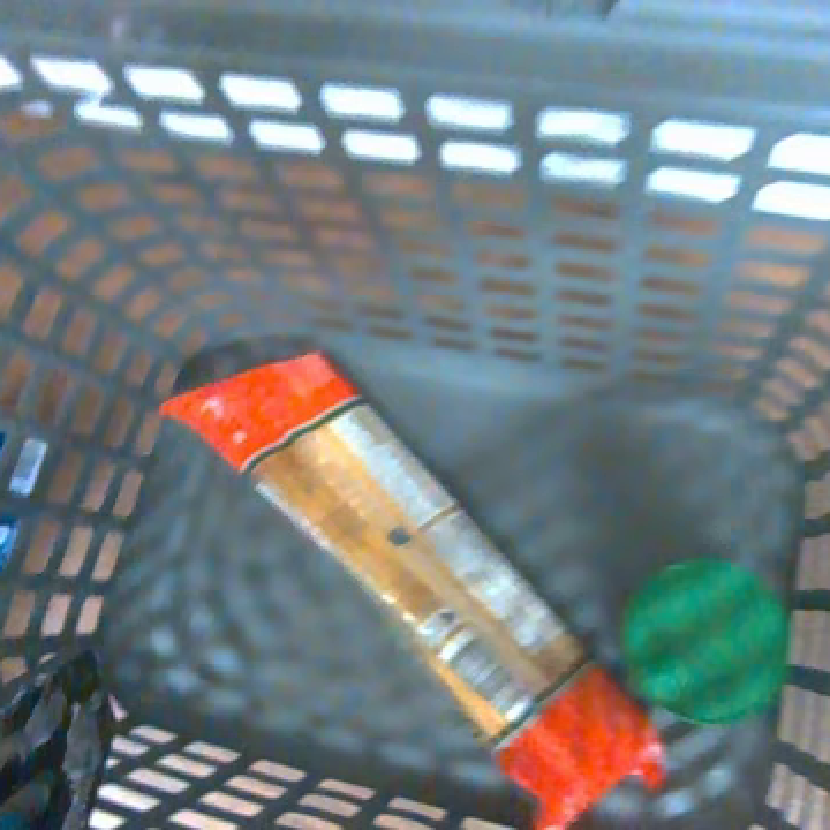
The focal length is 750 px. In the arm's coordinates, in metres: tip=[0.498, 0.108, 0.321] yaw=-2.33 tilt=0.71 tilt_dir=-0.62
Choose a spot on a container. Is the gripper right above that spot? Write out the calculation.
Container: pixel (764, 273)
Spot straight below the gripper: (572, 643)
Offset right in the image ≈ 0.078 m
Offset up in the image ≈ 0.137 m
Image right, in the arm's axes = (cos(yaw), sin(yaw)) = (cos(-2.33), sin(-2.33)) = (-0.688, -0.725)
Image up, in the arm's axes = (-sin(yaw), cos(yaw)) = (0.725, -0.688)
Move = offset right * image right + offset up * image up = 0.078 * (-0.688, -0.725) + 0.137 * (0.725, -0.688) = (0.046, -0.151) m
Target = tip + move = (0.498, 0.108) + (0.046, -0.151) = (0.544, -0.043) m
Length of the move = sqrt(0.046^2 + (-0.151)^2) = 0.158 m
Lined up (within 0.02 m)? 0.158 >= 0.02, so no
